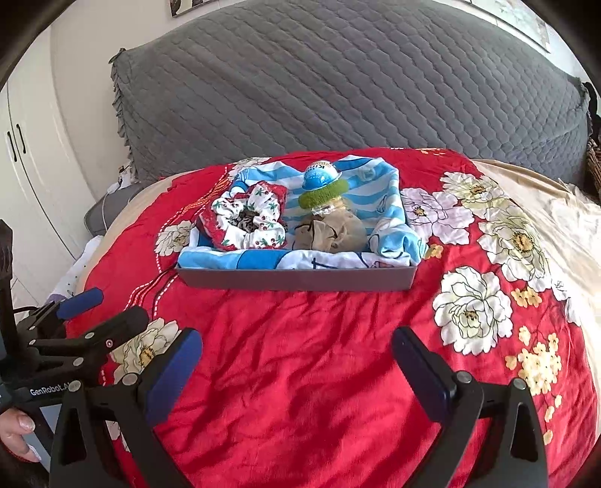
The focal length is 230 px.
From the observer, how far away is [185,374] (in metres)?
0.085

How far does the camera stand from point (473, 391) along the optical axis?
0.175 feet

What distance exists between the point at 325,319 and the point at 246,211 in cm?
17.6

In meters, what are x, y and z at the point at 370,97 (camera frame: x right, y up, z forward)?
(0.200, 0.457, 0.497)

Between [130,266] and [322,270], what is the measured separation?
34.9 cm

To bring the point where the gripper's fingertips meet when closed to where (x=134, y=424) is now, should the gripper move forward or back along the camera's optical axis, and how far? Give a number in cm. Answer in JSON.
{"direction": "back", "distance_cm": 8.7}

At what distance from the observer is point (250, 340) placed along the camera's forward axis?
0.746 feet

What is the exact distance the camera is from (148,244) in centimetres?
37.6

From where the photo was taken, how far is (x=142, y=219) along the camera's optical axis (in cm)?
43.8

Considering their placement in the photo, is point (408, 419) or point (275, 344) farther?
point (275, 344)

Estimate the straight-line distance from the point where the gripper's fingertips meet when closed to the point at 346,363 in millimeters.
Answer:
94

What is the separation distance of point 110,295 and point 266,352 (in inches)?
12.14

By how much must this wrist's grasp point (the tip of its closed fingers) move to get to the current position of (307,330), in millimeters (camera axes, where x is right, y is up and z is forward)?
(8, -33, 100)

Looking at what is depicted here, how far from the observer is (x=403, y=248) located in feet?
0.673

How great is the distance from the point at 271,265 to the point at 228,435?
0.182 metres

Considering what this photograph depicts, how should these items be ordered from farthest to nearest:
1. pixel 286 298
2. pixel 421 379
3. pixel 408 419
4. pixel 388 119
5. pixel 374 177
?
pixel 388 119 → pixel 374 177 → pixel 286 298 → pixel 408 419 → pixel 421 379

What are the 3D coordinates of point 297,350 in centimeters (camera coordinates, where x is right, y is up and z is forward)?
(-0.2, -8.6, 21.4)

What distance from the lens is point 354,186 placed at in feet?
1.245

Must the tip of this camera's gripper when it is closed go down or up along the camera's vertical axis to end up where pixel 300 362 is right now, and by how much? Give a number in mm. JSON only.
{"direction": "down", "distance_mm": 58}

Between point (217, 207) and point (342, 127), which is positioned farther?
point (342, 127)

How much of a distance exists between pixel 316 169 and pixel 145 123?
732mm

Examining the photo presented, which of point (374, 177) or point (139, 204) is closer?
point (374, 177)

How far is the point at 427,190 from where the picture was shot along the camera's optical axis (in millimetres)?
355

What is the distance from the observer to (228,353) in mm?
226

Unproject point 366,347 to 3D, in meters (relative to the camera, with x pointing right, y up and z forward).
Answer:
(0.063, -0.080, 0.199)

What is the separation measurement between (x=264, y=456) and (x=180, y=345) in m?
0.140

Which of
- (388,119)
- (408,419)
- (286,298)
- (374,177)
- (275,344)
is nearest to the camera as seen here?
(408,419)
